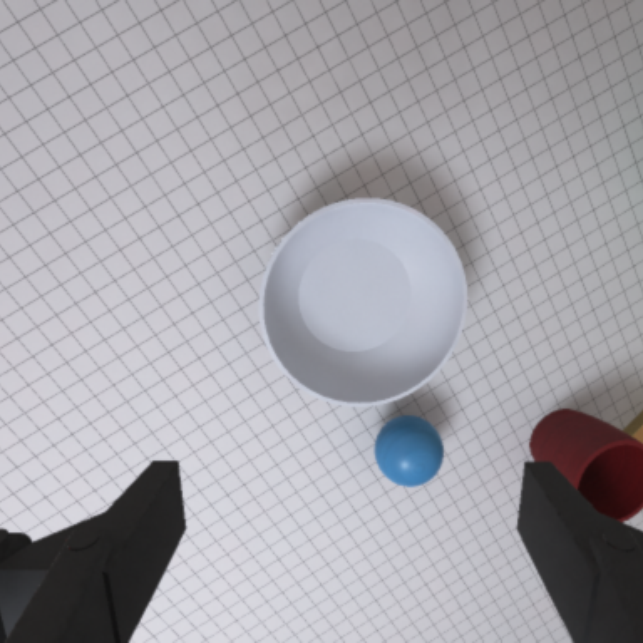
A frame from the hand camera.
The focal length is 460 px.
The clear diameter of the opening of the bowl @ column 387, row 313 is 4 inches.
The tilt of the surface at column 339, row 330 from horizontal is 0 degrees.
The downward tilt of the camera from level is 75 degrees.
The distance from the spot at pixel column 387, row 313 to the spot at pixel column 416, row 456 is 3 inches.
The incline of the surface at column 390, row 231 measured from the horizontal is 41 degrees.
